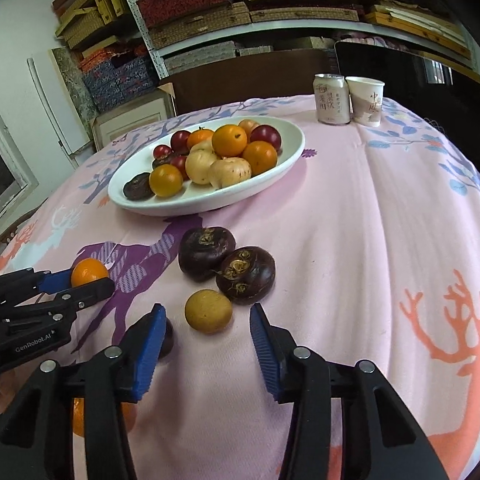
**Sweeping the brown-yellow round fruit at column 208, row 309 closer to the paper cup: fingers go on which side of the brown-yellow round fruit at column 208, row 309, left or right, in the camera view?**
left

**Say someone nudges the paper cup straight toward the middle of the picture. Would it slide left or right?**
left

